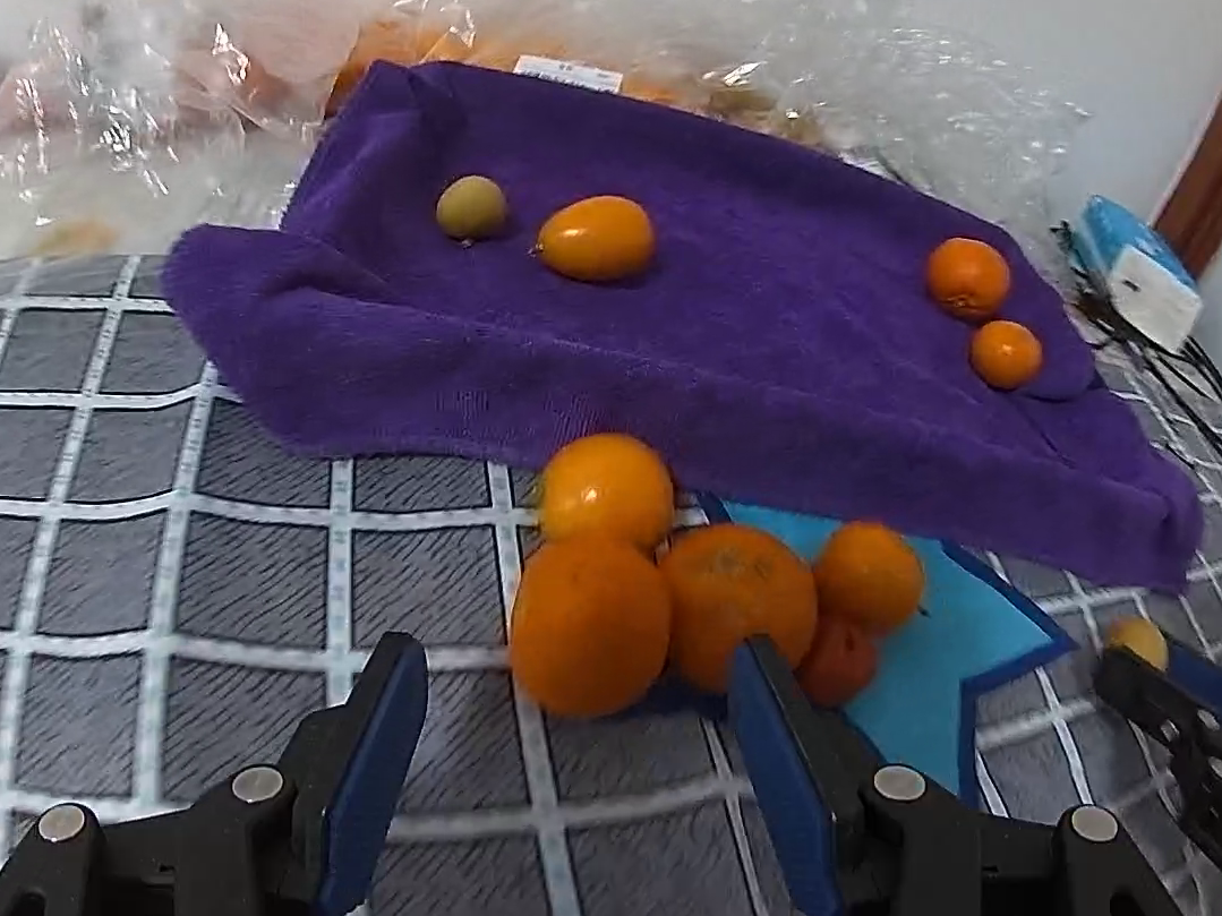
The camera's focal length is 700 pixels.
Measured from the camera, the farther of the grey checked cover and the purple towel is the purple towel.
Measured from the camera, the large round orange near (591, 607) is 13.6 cm away.
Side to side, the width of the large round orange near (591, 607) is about 3.3 cm.
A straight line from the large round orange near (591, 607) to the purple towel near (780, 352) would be 15.1 cm long.
